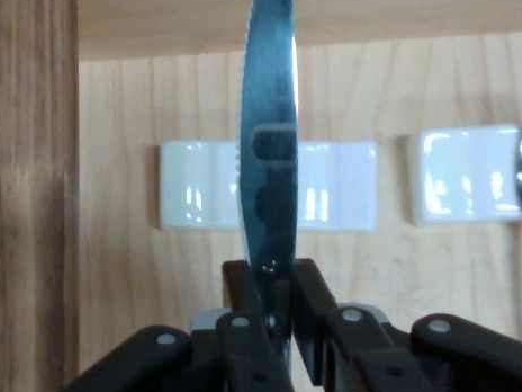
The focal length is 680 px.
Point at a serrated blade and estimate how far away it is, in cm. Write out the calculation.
Location: (269, 107)
Opposite edges: (240, 131), (296, 131)
Span in pixels = 296 - 240 = 56 px
Physical span: about 1.5 cm
Distance from the camera = focal length * physical span / span in pixels = 680 * 1.5 / 56 = 18.2 cm
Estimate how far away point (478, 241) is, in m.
0.325
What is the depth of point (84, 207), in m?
0.352
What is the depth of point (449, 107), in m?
0.336
